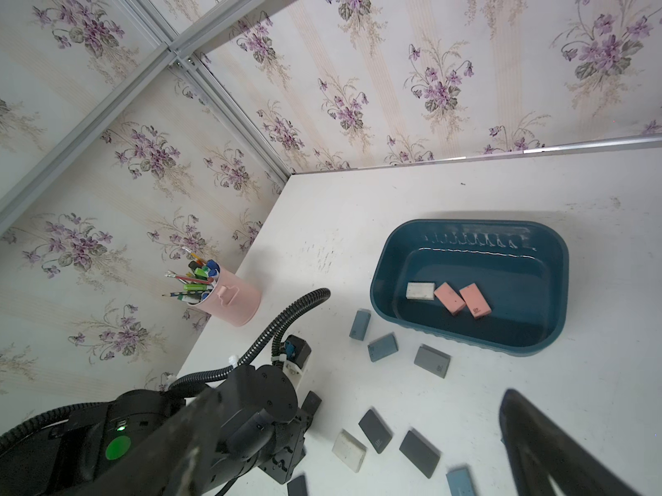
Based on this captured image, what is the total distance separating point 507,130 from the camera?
0.492 meters

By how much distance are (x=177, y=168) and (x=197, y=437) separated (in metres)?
0.738

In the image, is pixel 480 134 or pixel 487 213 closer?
pixel 487 213

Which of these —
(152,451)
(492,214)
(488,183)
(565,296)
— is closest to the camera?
(152,451)

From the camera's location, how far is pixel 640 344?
0.908ft

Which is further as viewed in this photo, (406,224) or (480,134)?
(480,134)

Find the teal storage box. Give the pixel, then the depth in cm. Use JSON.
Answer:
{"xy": [492, 265], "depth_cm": 40.2}

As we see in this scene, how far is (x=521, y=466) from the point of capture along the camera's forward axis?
3.08 inches

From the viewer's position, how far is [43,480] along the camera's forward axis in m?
0.212

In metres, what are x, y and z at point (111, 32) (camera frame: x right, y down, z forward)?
(-0.428, -0.397, 0.587)

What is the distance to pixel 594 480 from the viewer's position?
0.055 m

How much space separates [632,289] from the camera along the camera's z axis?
0.303 metres

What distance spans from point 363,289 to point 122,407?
358 mm

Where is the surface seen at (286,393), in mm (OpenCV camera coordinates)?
(-44, 142, 296)

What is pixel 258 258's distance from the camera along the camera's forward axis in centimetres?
74.2

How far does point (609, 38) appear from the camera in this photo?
1.118 feet

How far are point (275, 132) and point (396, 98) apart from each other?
37.2 cm

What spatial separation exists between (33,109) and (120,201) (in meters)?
0.181

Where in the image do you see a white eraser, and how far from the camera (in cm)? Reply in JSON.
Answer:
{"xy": [420, 290], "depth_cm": 43.8}
